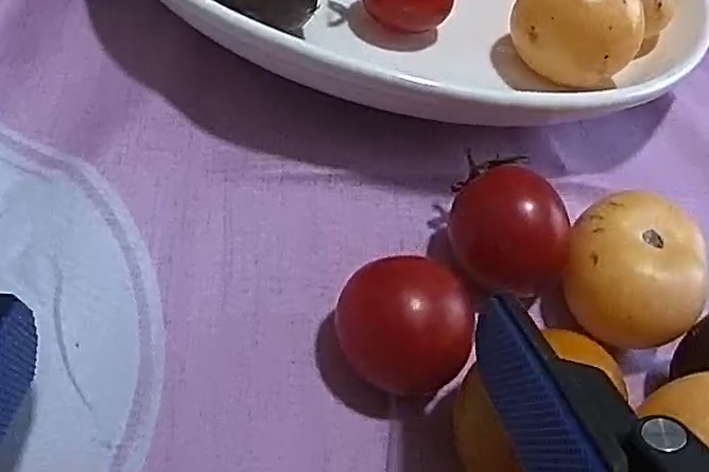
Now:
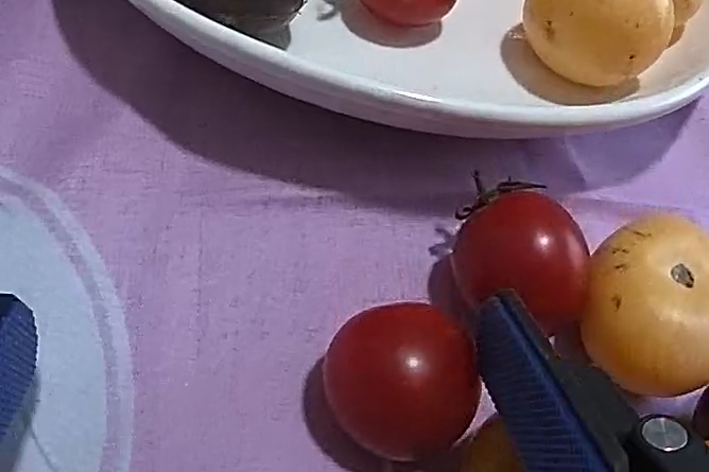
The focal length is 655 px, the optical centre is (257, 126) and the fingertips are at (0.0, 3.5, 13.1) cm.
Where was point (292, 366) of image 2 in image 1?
[307, 317]
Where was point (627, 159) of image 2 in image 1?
[606, 152]
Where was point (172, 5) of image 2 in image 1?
[205, 1]
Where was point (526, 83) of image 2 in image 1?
[513, 82]
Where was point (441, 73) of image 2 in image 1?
[437, 72]
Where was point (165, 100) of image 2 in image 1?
[191, 90]
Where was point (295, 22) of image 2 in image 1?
[308, 25]
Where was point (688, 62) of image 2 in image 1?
[659, 64]
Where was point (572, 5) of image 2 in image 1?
[553, 11]
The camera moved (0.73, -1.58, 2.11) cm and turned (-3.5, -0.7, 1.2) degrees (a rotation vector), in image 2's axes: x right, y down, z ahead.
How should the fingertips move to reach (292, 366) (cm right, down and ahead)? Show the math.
Same point in image 1: (307, 317)
Lens distortion: small
With the camera's turn undone = (307, 317) rotated by (3.5, 0.7, -1.2) degrees = (318, 273)
Shift in y = 273 − 366 = -93 px
Pixels from centre = 273 − 126 = 147 px
Depth = (focal length × move down − pixels from centre × move ahead) ÷ shift = (655 × (-1.58) − 147 × 2.11) ÷ (-93) = (-1034.9 − 310.17) ÷ (-93) = -1345.07 ÷ (-93) = 14.5 cm
Right of the camera ≈ 0.8 cm
Down from the camera ≈ 5.5 cm
From the fingertips = (right, down, depth) − fingertips = (0.8, 5.5, 14.5) − (0.0, 3.5, 13.1) = (0.8, 2.0, 1.4) cm
Would closing now pinch that exact spot? no
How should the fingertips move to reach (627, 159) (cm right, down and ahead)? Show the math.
Same point in image 1: (606, 152)
Lens distortion: noticeable, but triangulation still works here
With the camera's turn undone = (606, 152) rotated by (3.5, 0.7, -1.2) degrees = (616, 105)
Shift in y = 105 − 159 = -54 px
Pixels from centre = 105 − 126 = -21 px
Depth = (focal length × move down − pixels from centre × move ahead) ÷ shift = (655 × (-1.58) − (-21) × 2.11) ÷ (-54) = (-1034.9 − (-44.31)) ÷ (-54) = -990.59 ÷ (-54) = 18.3 cm
Right of the camera ≈ 11.7 cm
Down from the camera ≈ 1.0 cm
From the fingertips = (right, down, depth) − fingertips = (11.7, 1.0, 18.3) − (0.0, 3.5, 13.1) = (11.7, -2.5, 5.2) cm
Would closing now pinch that exact spot? no
